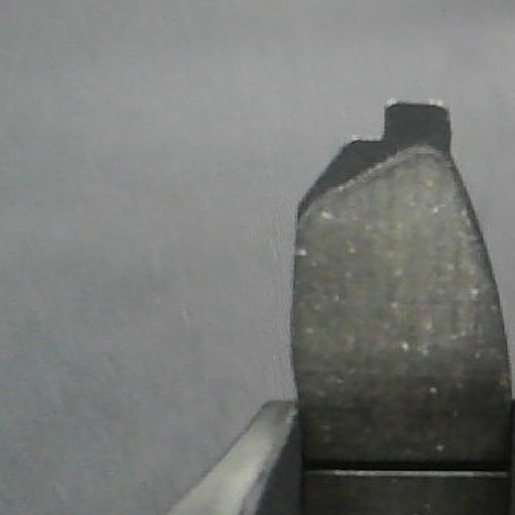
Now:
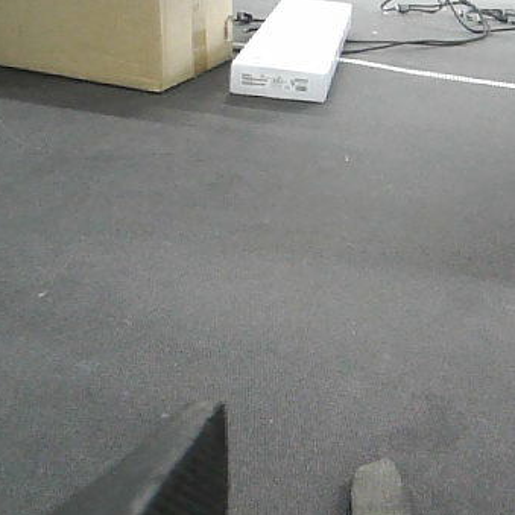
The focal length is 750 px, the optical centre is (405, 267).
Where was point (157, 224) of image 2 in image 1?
[97, 34]
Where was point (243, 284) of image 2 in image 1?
[212, 90]
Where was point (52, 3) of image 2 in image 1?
out of view
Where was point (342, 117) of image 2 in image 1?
out of view
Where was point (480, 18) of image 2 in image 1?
out of view
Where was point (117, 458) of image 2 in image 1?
[120, 326]
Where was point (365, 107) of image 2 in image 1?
out of view
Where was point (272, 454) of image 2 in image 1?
[286, 289]
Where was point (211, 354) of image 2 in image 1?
[195, 184]
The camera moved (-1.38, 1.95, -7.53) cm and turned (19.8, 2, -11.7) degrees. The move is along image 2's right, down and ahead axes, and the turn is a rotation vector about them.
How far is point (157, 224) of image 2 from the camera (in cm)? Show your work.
In image 1: (97, 34)
Lens distortion: small
Without the rotation = (97, 34) rotated by (-19.8, -2, 11.7) degrees = (111, 240)
Shift in x = 111 - 157 = -46 px
Pixels from centre = 111 - 405 = -294 px
Depth = (focal length × move right - pixels from centre × move ahead) / shift = (750 × (-1.38) - (-294) × (-7.53)) / (-46) = (-1035 - 2213.82) / (-46) = -3248.82 / (-46) = 70.6 cm
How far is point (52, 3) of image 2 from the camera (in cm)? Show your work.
In image 1: out of view, so can't triangulate
Estimated depth ≈ 102.5 cm
